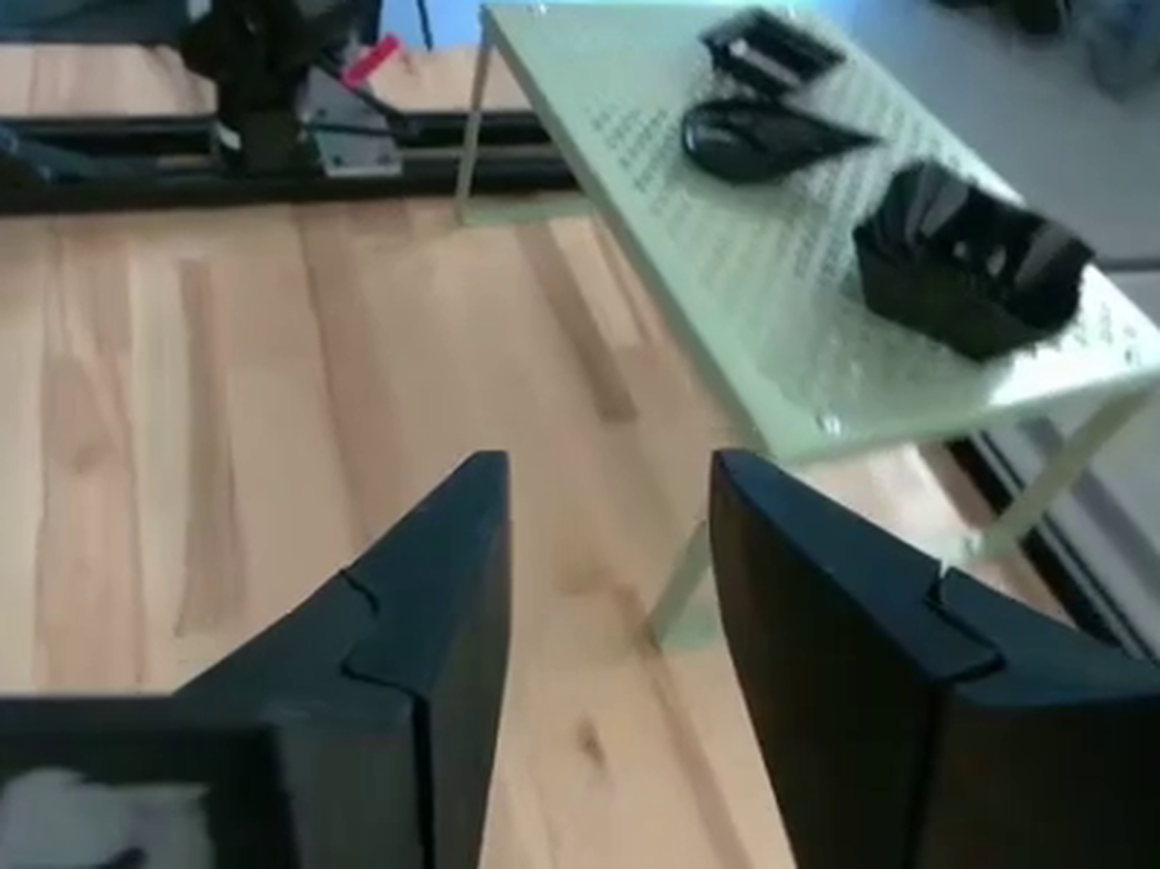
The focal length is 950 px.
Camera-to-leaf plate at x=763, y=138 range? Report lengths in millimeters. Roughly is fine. 445 millimetres
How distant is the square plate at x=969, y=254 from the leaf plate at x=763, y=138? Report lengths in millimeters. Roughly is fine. 108 millimetres
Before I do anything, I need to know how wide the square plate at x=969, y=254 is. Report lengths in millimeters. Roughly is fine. 86 millimetres
